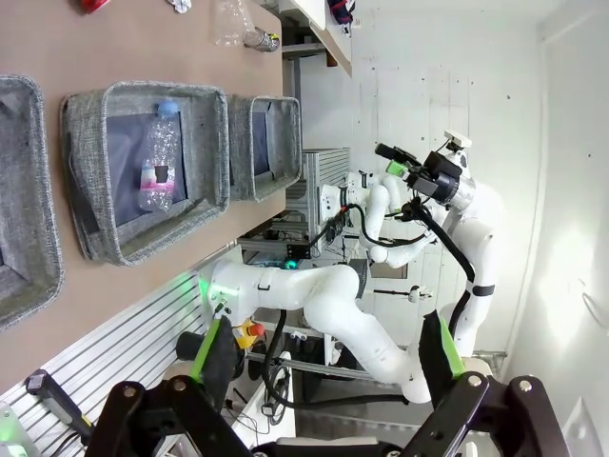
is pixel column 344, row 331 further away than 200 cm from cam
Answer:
No
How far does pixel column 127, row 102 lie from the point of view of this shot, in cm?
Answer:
I'd say 42.2 cm.
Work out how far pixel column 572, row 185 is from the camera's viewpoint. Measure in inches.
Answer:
Maybe 89.3 in.
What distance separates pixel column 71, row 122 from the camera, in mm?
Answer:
The camera is 316 mm from pixel column 71, row 122.
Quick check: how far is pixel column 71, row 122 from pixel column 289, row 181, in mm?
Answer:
roughly 625 mm
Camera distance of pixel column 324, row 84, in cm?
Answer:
351.3 cm.
